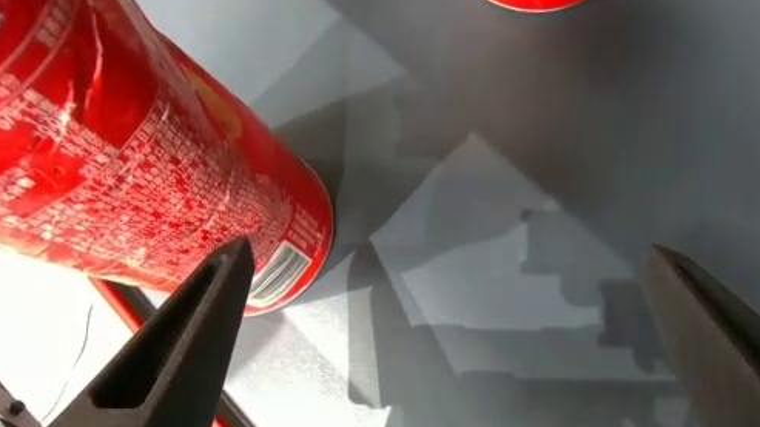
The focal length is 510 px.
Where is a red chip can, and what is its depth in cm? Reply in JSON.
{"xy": [105, 165], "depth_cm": 9.3}
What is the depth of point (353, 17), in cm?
23.5
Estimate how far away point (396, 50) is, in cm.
22.9
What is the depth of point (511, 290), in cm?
19.9
